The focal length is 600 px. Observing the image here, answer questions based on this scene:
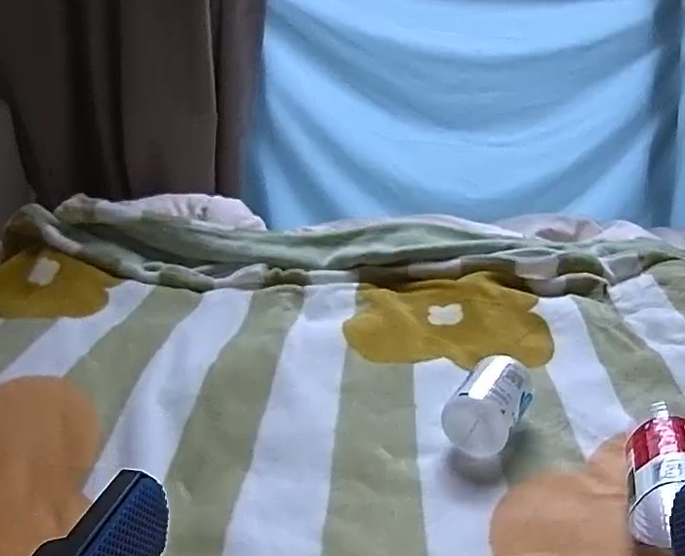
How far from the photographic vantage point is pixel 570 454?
49.8 cm

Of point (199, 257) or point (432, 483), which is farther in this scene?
point (199, 257)

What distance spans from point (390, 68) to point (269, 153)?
12.15 inches

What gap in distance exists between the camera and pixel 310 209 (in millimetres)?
1280

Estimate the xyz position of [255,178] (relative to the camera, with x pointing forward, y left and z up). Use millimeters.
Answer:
(1260, 186, 210)

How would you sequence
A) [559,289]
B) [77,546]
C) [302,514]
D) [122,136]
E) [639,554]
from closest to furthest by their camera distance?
[77,546], [639,554], [302,514], [559,289], [122,136]

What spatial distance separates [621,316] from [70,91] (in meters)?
1.091

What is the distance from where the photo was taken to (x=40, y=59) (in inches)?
42.58

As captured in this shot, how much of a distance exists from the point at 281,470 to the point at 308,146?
0.874 meters

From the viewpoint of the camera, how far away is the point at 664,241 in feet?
3.134

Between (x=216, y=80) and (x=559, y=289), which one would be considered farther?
(x=216, y=80)

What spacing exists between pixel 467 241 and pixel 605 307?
0.737 feet

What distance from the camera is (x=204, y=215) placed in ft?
3.120

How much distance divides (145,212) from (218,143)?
0.325 m

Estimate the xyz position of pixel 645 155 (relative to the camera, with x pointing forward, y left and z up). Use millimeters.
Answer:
(1246, -687, 294)

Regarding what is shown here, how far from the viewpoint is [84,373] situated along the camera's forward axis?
0.598 metres

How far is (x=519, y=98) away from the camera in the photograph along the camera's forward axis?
122.7cm

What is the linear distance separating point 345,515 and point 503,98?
40.68 inches

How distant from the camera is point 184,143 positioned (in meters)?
1.095

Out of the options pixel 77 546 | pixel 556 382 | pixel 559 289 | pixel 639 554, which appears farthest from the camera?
pixel 559 289

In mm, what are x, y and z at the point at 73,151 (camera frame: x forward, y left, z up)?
(1143, 559, 264)

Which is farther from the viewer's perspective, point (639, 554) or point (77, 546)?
point (639, 554)

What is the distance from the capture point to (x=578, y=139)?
1.244 meters
